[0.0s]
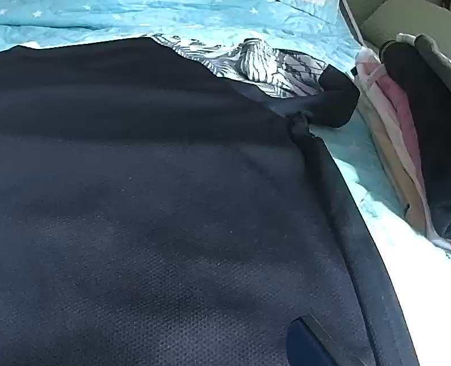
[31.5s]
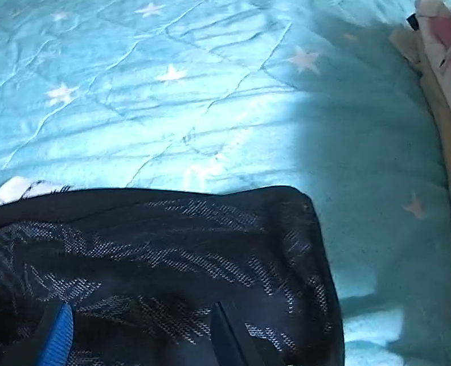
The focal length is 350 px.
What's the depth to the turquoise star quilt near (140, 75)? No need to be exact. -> 267mm
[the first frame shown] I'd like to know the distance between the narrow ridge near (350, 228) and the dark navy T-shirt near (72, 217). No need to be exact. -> 186mm
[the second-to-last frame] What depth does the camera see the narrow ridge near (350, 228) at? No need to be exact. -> 231mm
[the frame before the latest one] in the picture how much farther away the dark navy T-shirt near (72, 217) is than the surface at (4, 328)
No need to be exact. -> 61mm
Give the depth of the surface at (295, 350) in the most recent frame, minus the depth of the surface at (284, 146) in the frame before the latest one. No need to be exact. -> -154mm
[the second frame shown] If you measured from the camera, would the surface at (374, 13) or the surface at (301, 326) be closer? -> the surface at (301, 326)
